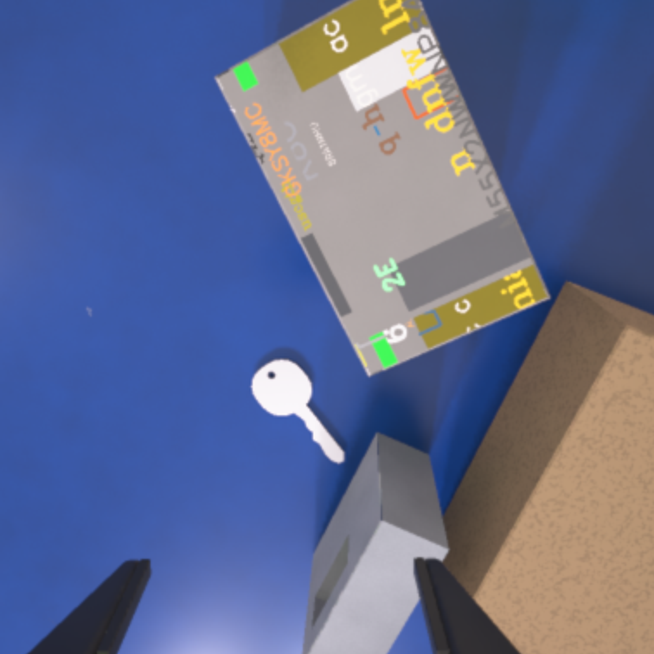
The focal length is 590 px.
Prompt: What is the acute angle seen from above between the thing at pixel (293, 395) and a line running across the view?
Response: 53 deg

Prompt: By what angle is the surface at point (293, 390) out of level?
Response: 0 deg

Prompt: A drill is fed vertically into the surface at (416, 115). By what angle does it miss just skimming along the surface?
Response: 90 deg

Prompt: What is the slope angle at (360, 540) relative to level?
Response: 89 deg

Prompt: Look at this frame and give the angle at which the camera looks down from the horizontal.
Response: 71 deg

